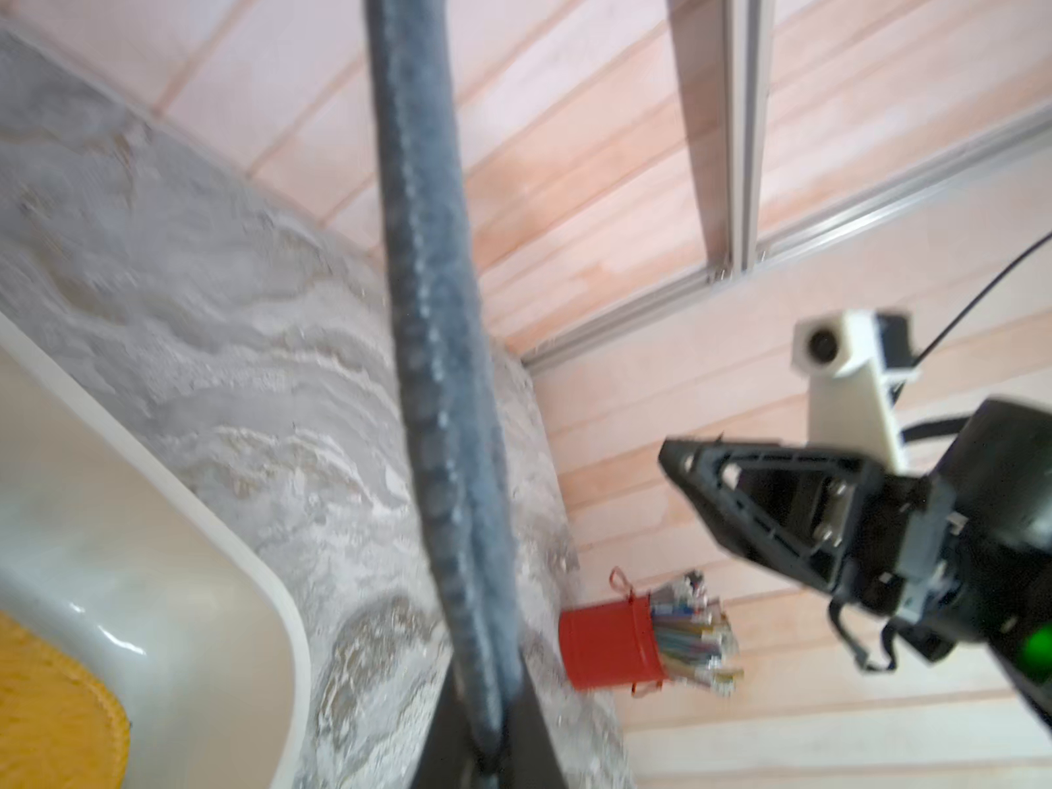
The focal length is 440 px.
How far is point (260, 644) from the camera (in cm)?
18.0
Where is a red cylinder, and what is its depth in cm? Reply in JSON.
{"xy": [608, 644], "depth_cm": 51.0}
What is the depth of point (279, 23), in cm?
28.5
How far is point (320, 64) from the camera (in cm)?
31.2
